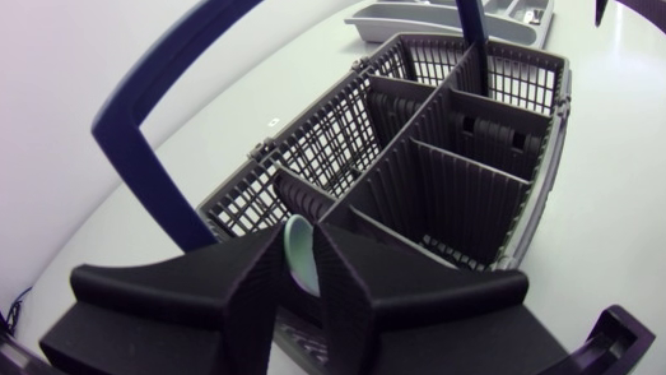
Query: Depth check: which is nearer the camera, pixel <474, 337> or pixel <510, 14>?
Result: Pixel <474, 337>.
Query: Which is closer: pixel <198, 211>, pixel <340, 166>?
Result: Pixel <198, 211>.
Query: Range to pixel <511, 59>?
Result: 6.5 in.
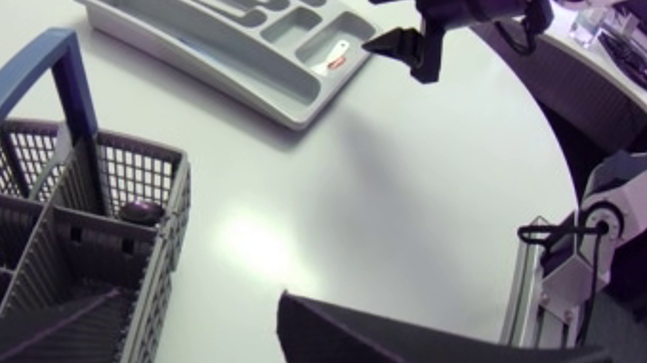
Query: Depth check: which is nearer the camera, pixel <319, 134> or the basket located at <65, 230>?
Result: The basket located at <65, 230>.
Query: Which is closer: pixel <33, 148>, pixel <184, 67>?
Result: Pixel <33, 148>.
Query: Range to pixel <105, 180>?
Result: 11.5 in.
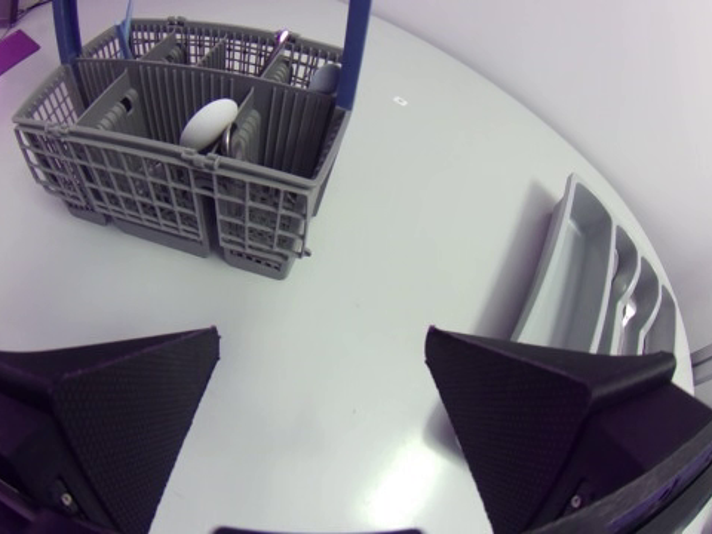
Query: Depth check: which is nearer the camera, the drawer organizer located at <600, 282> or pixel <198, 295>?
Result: Pixel <198, 295>.
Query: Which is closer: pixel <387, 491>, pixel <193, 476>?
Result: Pixel <193, 476>.
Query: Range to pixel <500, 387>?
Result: 2.6 in.
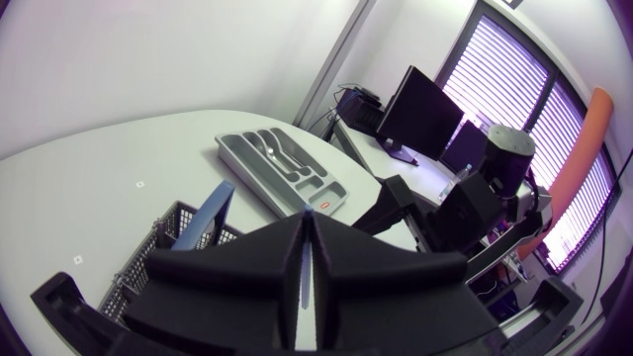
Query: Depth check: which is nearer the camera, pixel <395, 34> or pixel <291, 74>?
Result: Pixel <291, 74>.
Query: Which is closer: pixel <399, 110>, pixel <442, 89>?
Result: Pixel <399, 110>.
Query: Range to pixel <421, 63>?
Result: 70.8 in.
